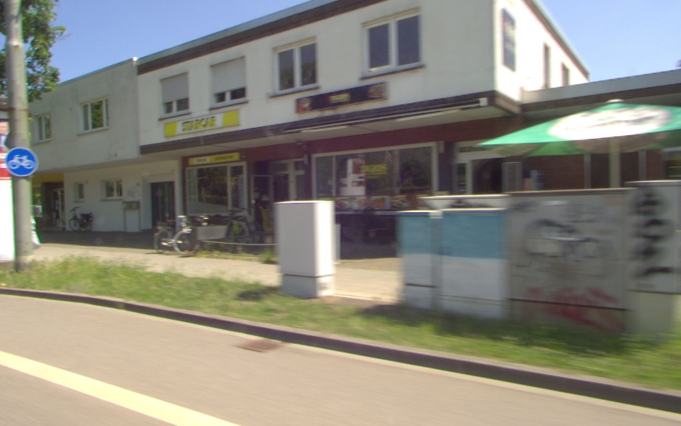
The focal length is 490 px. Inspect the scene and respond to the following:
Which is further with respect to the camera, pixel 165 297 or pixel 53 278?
pixel 53 278

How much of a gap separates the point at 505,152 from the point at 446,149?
13.1 feet

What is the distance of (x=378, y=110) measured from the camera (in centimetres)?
1298

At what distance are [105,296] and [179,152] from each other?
41.5ft

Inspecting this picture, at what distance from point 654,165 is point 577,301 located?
973 cm

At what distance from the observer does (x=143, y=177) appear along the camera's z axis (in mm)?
22277

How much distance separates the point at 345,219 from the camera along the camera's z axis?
16.0 meters

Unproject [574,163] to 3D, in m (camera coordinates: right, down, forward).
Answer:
(6.27, -1.28, 13.37)

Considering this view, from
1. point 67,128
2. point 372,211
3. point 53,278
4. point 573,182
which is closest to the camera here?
point 53,278

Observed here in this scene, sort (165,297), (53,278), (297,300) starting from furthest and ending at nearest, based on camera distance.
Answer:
(53,278) → (165,297) → (297,300)

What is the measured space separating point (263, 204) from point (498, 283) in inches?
558

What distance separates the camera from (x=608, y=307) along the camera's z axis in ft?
15.9

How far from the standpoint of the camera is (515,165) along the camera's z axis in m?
12.9

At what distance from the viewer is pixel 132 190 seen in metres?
22.7

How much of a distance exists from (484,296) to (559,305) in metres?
0.77

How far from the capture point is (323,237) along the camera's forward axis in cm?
730

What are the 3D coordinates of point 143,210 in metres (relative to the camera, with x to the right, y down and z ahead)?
(-9.18, -0.12, 22.30)

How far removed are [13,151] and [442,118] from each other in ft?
33.5

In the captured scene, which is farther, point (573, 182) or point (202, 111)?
point (202, 111)

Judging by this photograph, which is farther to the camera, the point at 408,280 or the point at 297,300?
the point at 297,300

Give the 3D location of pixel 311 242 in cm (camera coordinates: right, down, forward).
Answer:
(-43, 42, 727)

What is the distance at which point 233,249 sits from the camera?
13.7 m

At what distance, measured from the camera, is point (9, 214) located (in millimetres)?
11731
